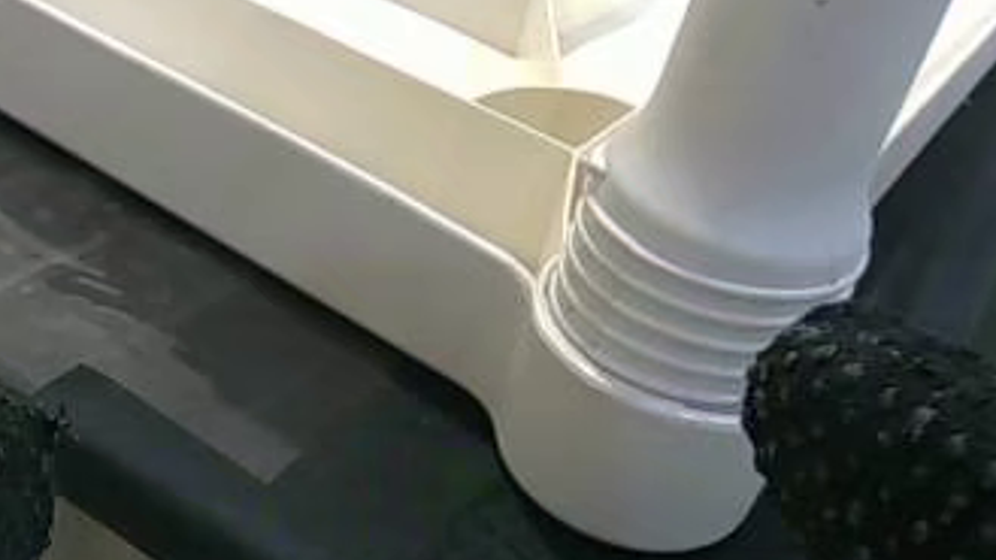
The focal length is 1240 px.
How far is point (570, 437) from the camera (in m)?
0.21
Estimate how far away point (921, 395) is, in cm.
8.4
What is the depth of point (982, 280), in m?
0.32
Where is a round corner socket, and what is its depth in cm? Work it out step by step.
Position in the image: (646, 470)
Opposite edges: (510, 376), (735, 525)
Apparent size = √((735 − 510)² + (525 − 376)²) = 270 px
Real size ≈ 4.6 cm
Depth = focal length × real size ÷ apparent size = 1240 × 4.6 ÷ 270 = 21.1 cm
